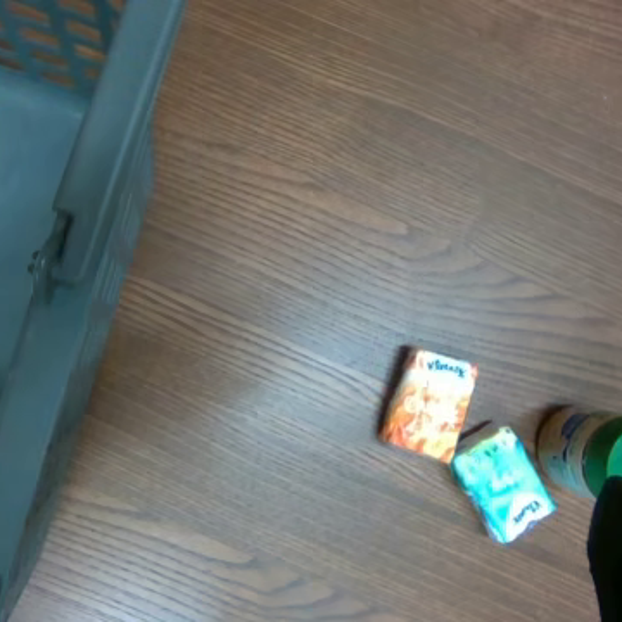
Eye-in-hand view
Determine the physical width of the teal packet at x=493, y=467. 5.0 cm
Looking at this picture, how long is the teal packet at x=493, y=467? 8.0 cm
